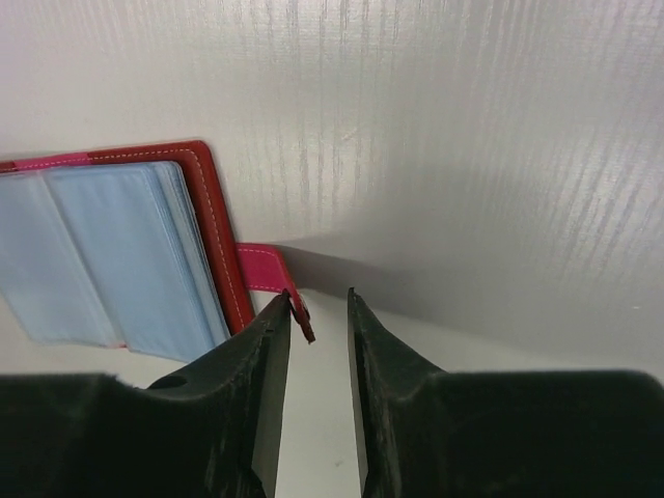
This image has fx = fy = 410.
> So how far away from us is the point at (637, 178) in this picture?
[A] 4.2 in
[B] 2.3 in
A
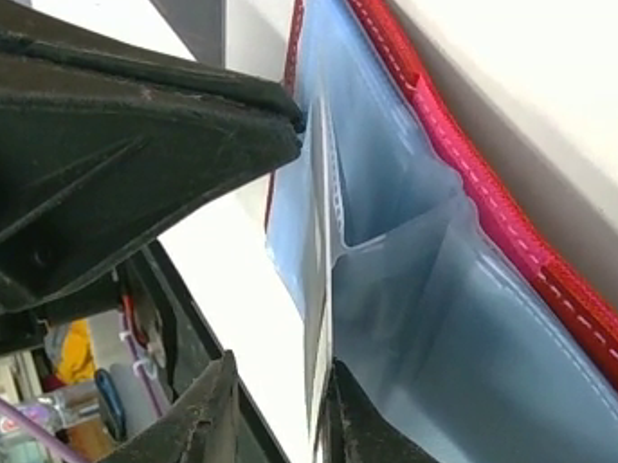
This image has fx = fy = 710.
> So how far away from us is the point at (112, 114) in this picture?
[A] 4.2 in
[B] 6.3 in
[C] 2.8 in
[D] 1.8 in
B
